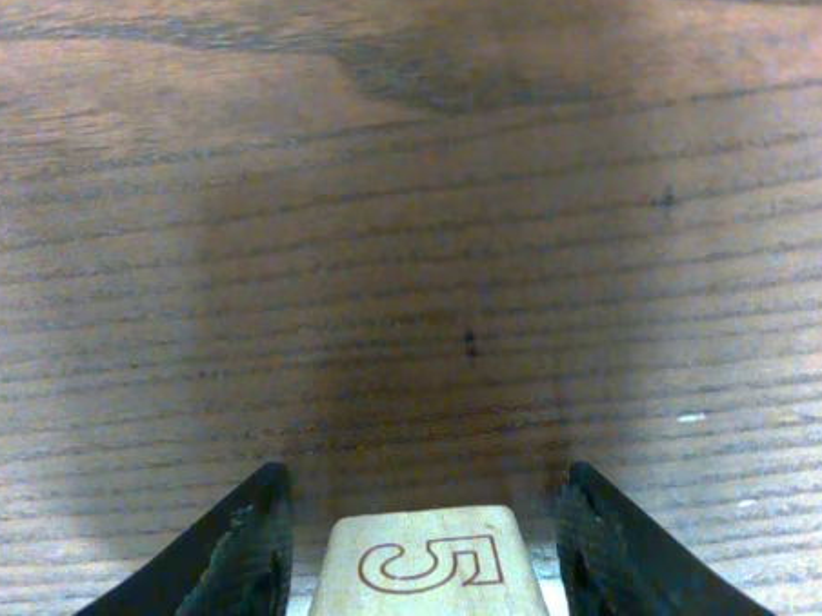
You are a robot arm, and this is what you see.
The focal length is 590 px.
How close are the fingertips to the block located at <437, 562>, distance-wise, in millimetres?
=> About 16 millimetres
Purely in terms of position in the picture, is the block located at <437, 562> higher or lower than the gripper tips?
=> Lower
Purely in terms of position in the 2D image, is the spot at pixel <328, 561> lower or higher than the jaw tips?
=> Lower
